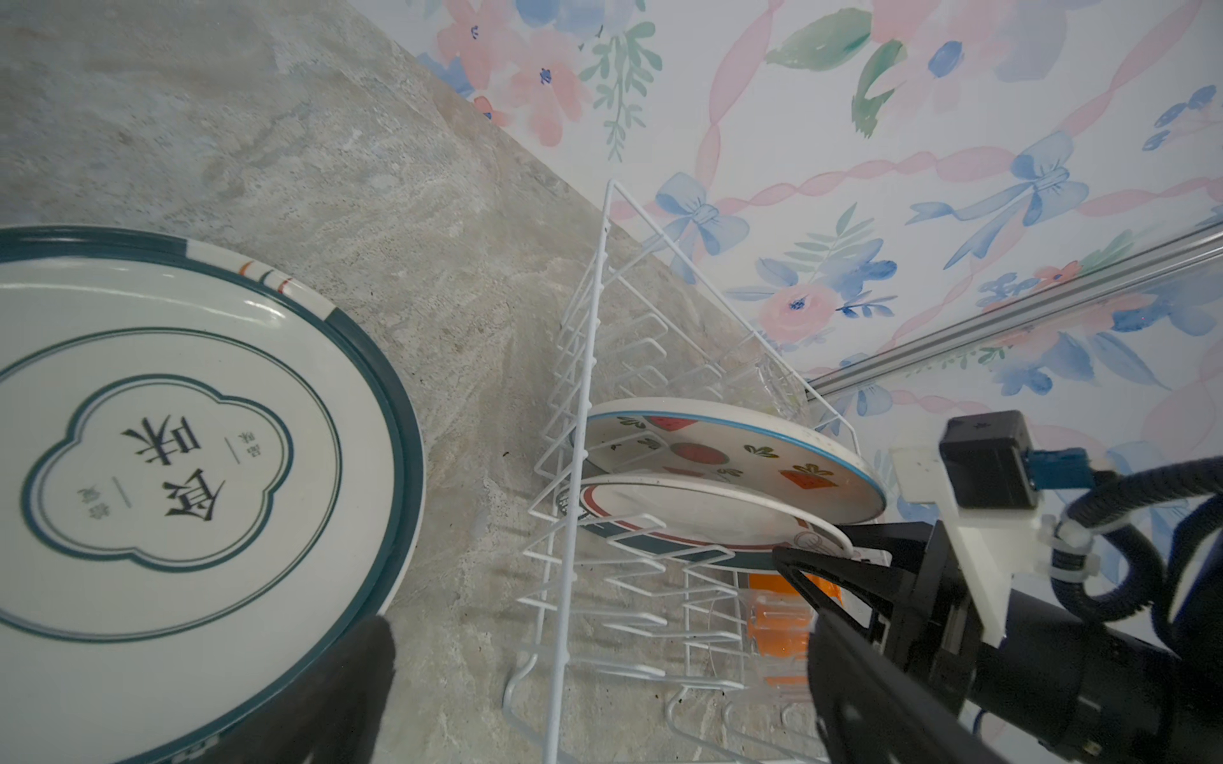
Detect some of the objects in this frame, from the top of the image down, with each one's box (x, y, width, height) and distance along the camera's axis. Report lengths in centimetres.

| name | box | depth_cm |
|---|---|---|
| white plate green rim | [0, 226, 426, 538] | 21.6 |
| colorful patterned plate | [0, 227, 424, 537] | 18.3 |
| white plate green rim | [580, 473, 273, 100] | 31.3 |

